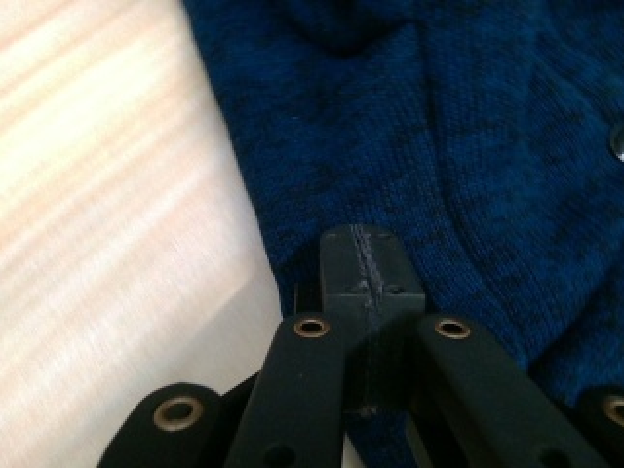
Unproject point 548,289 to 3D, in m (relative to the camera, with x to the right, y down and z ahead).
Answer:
(0.052, 0.012, 0.092)

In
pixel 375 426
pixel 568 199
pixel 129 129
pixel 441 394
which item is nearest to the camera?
pixel 441 394

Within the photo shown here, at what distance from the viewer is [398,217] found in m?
0.10

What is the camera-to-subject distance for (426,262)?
95 millimetres

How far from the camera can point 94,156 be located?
0.408ft

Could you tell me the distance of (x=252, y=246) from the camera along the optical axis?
0.388 ft

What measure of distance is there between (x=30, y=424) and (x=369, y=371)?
0.09 m

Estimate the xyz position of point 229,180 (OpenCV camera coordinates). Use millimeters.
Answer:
(-24, -16, 123)

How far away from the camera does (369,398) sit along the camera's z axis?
8.0 centimetres

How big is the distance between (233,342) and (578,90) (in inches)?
4.77

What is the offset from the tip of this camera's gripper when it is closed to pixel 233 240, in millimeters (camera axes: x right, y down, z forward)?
(-33, -6, 5)

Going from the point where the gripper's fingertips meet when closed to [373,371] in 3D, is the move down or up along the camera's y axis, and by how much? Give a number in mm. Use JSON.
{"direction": "down", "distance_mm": 18}

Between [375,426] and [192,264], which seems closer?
[375,426]

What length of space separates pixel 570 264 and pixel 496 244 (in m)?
0.02

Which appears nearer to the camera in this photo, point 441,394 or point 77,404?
point 441,394

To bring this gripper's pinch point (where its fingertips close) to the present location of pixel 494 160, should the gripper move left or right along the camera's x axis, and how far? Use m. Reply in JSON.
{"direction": "right", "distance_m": 0.034}

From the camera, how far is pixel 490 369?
62mm

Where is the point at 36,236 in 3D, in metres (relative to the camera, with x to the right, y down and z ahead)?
(-0.076, 0.001, 0.117)

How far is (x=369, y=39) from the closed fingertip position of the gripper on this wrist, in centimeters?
6.5

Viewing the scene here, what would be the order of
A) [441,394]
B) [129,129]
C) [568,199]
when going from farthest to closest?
1. [129,129]
2. [568,199]
3. [441,394]

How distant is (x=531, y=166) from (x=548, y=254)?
0.086ft

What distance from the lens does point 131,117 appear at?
128 millimetres

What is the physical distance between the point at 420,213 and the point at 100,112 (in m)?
0.10

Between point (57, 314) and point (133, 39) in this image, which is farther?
point (133, 39)

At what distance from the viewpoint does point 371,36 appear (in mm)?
122

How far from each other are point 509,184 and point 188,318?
89mm

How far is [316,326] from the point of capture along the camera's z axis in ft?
0.24
